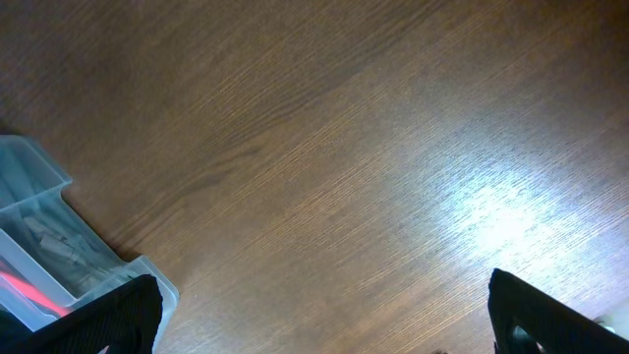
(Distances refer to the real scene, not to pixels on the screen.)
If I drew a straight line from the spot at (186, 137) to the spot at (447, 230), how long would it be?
~287 mm
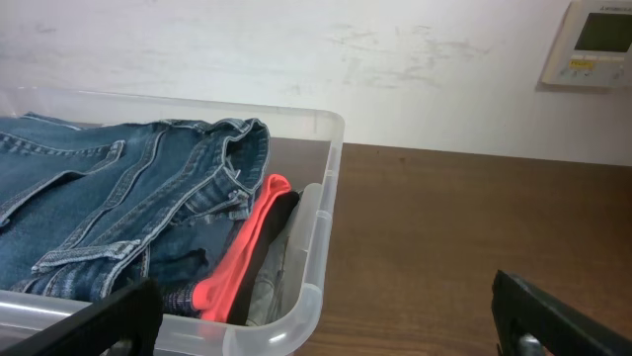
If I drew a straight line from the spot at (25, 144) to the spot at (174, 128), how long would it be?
~138 mm
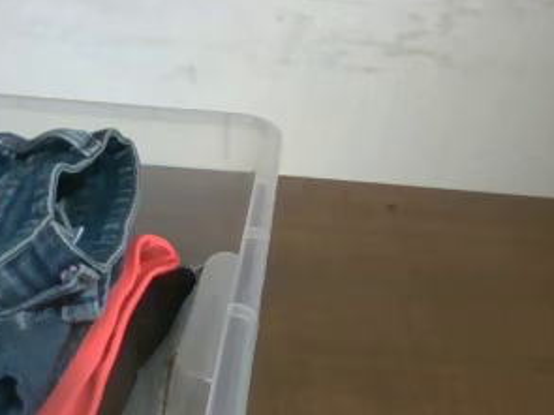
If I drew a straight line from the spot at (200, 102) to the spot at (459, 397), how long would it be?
~380 mm
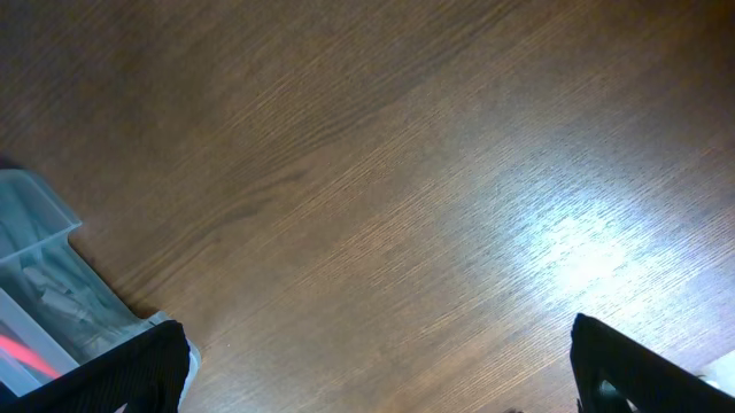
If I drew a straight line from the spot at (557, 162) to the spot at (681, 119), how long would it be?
~106 mm
